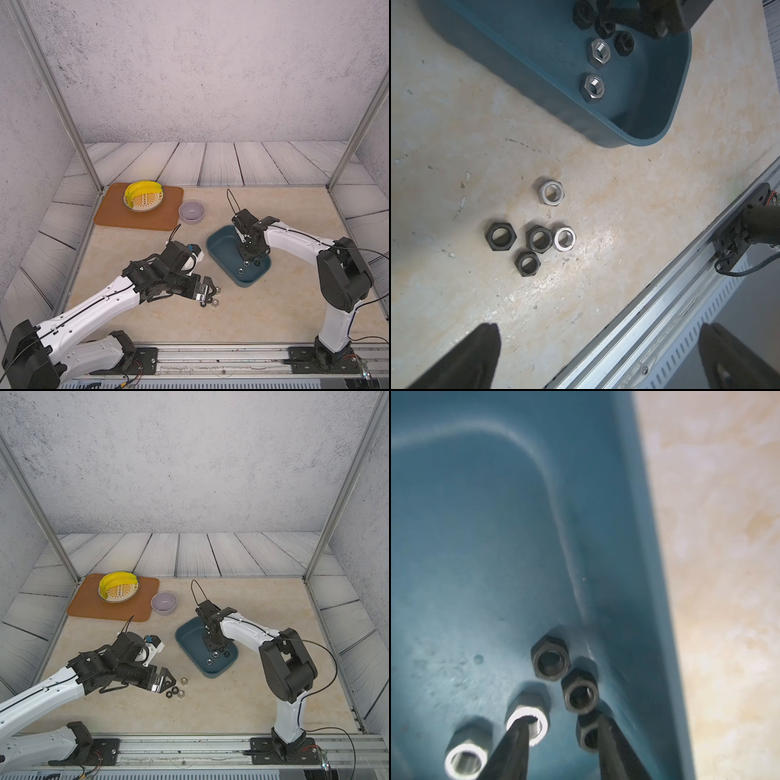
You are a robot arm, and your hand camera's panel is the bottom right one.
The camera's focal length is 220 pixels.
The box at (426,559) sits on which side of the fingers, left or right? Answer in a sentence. With the gripper as reference, the box at (426,559) sits to the left.
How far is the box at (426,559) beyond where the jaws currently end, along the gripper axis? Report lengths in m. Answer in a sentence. The fingertips would draw even with the box at (426,559) after a forward move of 0.046 metres.
